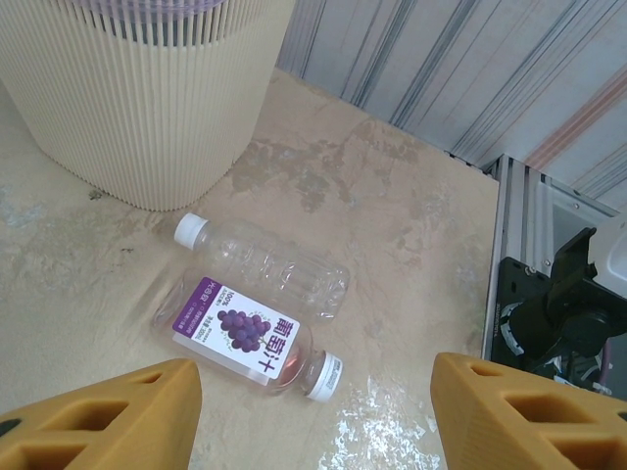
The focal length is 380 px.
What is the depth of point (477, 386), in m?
0.072
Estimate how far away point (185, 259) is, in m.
0.375
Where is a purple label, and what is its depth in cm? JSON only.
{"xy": [190, 317], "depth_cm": 30.6}
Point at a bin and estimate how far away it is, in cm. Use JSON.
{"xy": [140, 93], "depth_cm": 26.2}
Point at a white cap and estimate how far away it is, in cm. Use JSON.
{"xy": [327, 382], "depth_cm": 31.0}
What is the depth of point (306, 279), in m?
0.336
